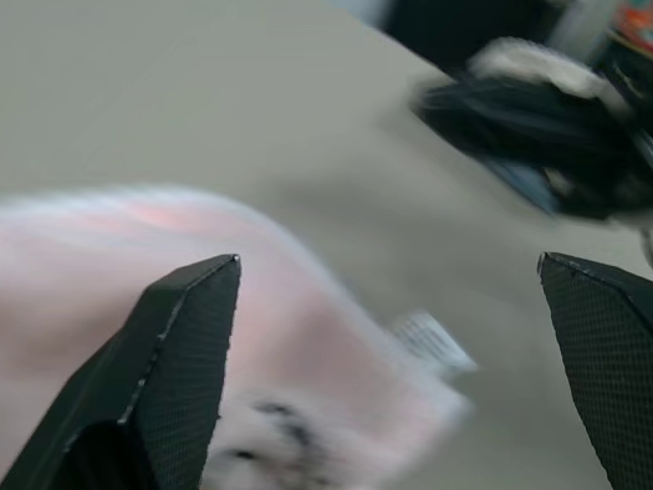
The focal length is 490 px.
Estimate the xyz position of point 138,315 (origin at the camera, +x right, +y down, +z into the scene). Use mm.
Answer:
(-27, 10, 72)

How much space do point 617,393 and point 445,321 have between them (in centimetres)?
17.5

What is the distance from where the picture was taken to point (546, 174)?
180 mm

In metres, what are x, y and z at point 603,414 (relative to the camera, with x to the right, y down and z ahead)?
(0.045, 0.028, 0.078)

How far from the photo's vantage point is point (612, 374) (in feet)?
0.25

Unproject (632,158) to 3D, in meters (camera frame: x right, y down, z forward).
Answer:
(0.106, -0.030, 0.164)

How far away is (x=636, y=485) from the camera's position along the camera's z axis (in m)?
0.07

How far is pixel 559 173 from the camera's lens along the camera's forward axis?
17.7cm

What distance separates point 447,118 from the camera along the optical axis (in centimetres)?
16.6

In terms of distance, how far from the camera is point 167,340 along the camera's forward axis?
67mm

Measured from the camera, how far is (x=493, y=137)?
0.17 meters

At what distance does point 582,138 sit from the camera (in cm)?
16.5

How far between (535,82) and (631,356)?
0.13 metres

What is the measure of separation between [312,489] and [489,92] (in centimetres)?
14.1

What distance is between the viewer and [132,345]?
6.6cm
